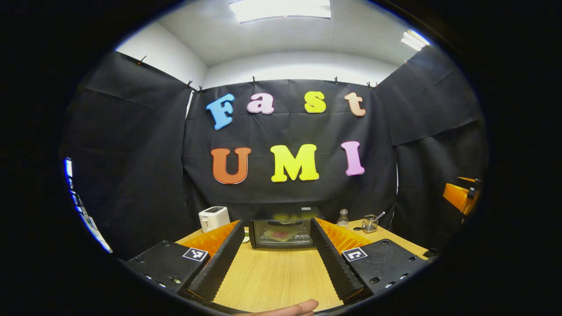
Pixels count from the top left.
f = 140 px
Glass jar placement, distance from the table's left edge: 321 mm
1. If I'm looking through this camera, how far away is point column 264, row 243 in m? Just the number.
0.532
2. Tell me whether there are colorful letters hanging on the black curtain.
Yes, there are.
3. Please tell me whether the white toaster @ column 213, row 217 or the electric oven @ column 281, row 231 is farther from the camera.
white toaster
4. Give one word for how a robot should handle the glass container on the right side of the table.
Gently
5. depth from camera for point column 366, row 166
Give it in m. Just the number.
0.876
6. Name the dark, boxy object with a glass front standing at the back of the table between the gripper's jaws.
It looks like a small countertop oven.
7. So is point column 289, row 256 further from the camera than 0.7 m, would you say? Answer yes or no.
No
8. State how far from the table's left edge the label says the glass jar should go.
321 mm
